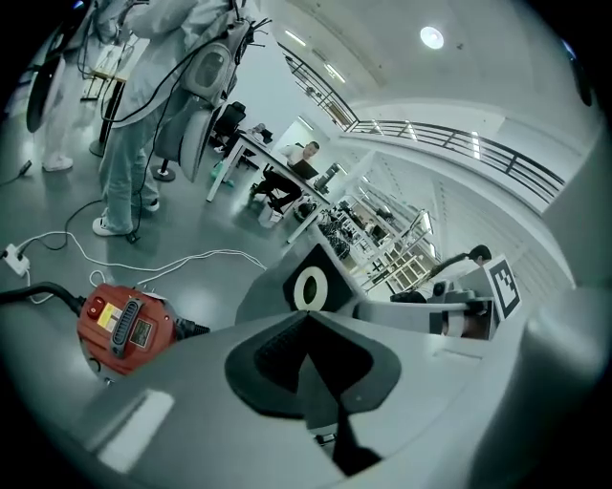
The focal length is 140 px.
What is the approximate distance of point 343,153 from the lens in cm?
534.7

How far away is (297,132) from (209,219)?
504.5 centimetres

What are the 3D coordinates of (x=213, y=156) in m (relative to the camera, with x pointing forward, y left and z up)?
(2.116, 1.653, 1.583)

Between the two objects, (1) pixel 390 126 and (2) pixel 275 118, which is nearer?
(2) pixel 275 118

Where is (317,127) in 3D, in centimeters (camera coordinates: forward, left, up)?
(447.8, -46.9, 429.8)

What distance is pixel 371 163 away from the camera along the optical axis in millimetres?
3278

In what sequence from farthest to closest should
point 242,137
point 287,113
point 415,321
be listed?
1. point 287,113
2. point 242,137
3. point 415,321

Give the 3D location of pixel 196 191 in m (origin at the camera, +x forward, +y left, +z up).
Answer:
(1.254, 1.138, 0.545)

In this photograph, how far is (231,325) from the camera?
723 millimetres

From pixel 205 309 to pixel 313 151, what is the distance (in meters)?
2.015

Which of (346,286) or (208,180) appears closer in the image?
(346,286)

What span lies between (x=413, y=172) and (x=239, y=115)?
405.0 centimetres

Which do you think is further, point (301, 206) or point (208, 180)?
point (301, 206)

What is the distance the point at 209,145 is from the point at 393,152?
13.077 feet

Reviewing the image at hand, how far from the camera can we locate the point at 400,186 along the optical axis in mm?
3938

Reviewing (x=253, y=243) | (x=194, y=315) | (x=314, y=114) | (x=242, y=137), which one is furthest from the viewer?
(x=314, y=114)

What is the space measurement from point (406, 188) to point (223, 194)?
15.263 ft

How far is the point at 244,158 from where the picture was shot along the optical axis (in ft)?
9.620

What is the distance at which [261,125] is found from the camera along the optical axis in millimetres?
2510

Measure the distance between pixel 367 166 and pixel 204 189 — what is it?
11.489 ft

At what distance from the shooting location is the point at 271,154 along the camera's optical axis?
121.6cm

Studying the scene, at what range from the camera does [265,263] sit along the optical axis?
1.312 m

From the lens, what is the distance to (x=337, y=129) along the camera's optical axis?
4465mm
